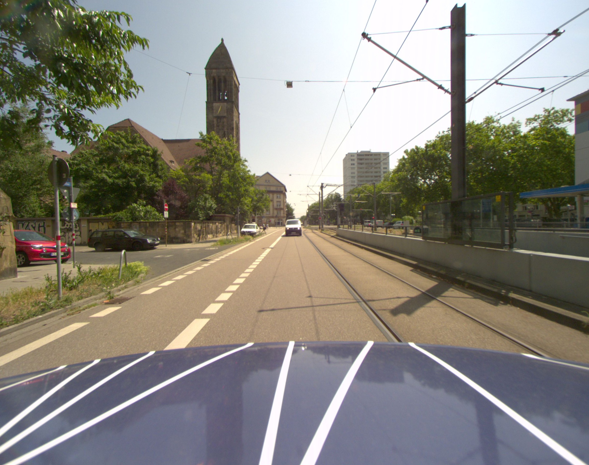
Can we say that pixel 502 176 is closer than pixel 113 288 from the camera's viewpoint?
No

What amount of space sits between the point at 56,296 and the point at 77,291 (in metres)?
0.37

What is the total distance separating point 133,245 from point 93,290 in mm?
10758

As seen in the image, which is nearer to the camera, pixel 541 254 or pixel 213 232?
pixel 541 254

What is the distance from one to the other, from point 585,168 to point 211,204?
169ft

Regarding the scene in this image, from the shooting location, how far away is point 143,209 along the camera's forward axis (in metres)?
19.4

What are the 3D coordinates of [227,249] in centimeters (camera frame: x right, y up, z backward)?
(-449, -112, -1548)

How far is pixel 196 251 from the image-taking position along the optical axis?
14.9 metres

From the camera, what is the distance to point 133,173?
903 inches

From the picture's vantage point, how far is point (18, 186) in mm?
23706

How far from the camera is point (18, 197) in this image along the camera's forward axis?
23.2 m

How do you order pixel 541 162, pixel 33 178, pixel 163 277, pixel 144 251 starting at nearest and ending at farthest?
pixel 163 277 < pixel 144 251 < pixel 33 178 < pixel 541 162

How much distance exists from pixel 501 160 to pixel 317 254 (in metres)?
50.0

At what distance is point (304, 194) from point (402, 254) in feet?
91.9

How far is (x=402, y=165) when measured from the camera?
181ft

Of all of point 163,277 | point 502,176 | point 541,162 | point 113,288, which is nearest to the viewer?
point 113,288

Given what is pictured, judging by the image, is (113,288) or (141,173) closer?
(113,288)

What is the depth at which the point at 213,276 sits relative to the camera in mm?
7751

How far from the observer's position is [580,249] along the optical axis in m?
10.1

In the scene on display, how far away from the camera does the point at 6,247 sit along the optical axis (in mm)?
6756

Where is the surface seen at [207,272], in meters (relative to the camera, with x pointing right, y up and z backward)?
(-3.18, -1.45, -8.46)

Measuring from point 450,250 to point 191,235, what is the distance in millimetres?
17807

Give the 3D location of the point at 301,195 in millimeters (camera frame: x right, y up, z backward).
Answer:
(1096, 5957, -37514)
